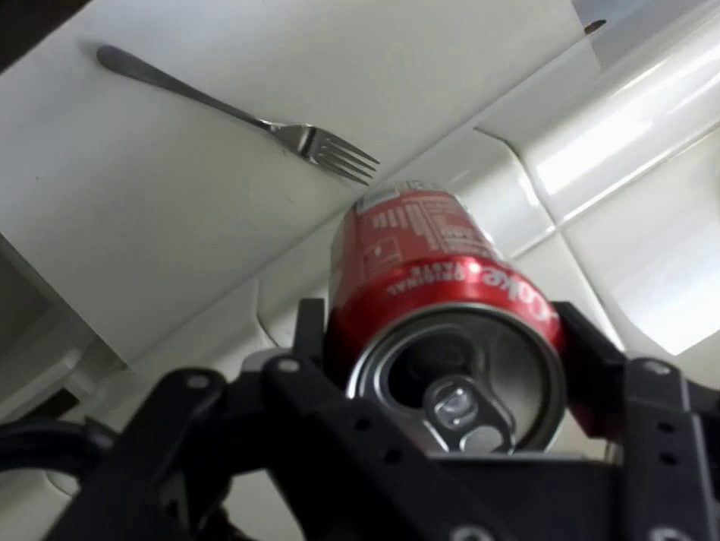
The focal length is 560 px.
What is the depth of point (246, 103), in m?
0.346
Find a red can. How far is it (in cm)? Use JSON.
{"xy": [443, 325], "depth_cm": 12.9}
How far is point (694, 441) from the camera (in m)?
0.091
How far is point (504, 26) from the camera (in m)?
0.344
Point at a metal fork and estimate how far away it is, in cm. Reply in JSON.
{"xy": [325, 150], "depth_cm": 35.3}
